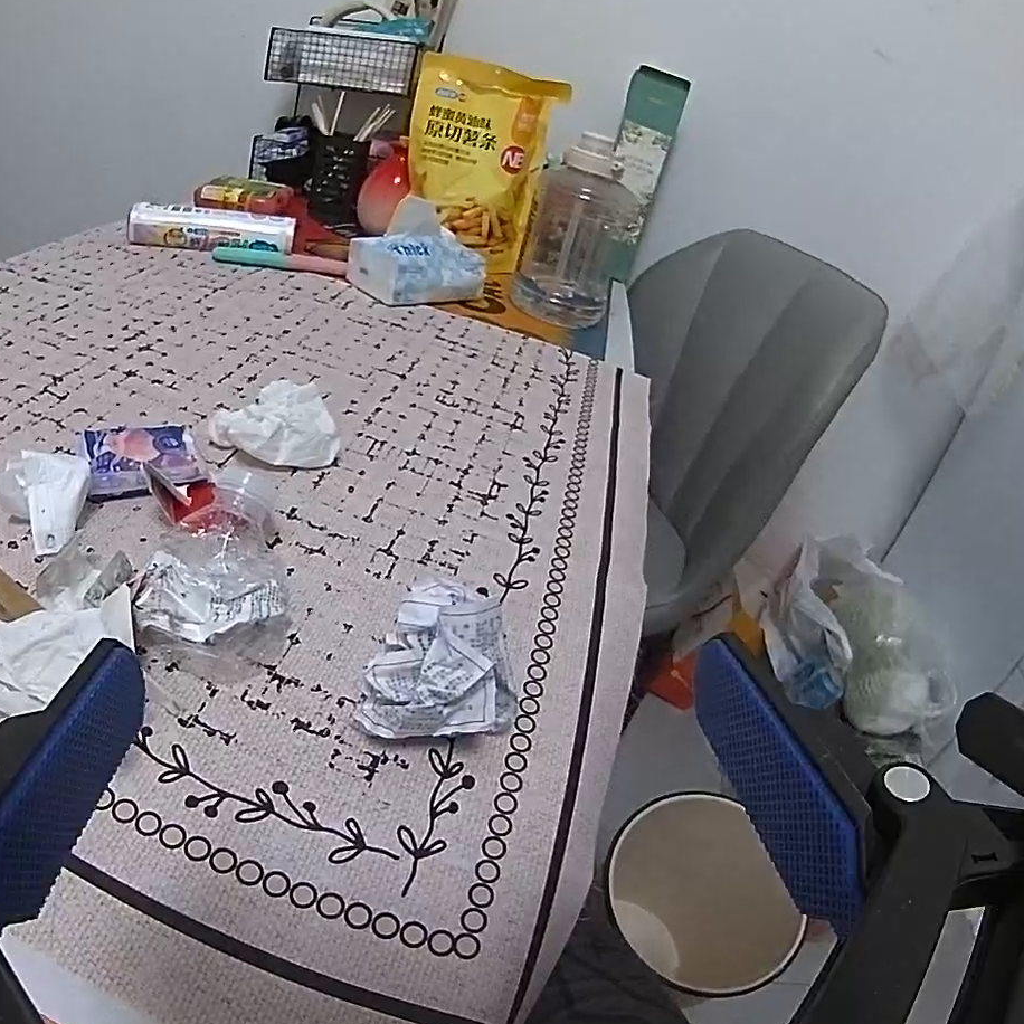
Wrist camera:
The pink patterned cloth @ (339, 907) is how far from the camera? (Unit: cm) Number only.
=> 21.5
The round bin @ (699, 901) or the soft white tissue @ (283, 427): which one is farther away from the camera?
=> round bin
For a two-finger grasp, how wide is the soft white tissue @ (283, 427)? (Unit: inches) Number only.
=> 2.2
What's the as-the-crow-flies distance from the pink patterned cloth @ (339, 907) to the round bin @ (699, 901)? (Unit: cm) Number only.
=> 70.7
